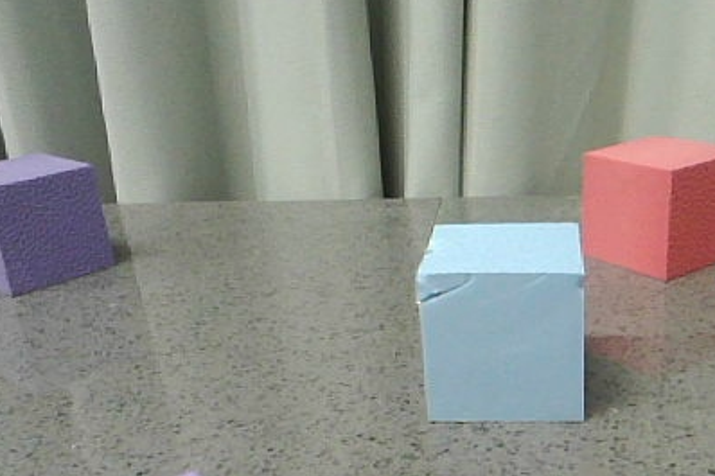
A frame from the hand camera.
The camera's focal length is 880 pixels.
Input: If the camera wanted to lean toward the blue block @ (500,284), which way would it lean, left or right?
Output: Right
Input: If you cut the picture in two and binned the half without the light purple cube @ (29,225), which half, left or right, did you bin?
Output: Right
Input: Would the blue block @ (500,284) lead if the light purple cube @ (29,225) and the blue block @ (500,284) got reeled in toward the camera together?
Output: Yes
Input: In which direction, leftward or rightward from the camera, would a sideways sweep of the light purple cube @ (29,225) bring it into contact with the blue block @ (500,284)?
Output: Rightward
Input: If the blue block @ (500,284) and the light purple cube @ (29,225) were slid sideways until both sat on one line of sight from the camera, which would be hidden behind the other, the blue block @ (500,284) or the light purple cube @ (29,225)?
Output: The light purple cube
